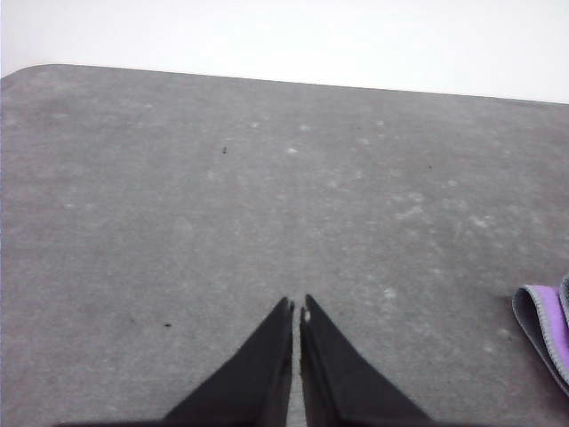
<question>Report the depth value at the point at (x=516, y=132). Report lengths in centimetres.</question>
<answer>58.9 centimetres</answer>
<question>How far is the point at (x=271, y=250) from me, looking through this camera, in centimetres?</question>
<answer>32.0 centimetres</answer>
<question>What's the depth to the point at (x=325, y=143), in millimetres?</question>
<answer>500 millimetres</answer>
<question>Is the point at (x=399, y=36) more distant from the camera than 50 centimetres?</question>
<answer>yes</answer>
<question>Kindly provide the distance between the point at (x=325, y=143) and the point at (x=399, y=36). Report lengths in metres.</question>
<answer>0.287 metres</answer>
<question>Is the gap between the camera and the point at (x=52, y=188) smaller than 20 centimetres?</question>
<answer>no</answer>
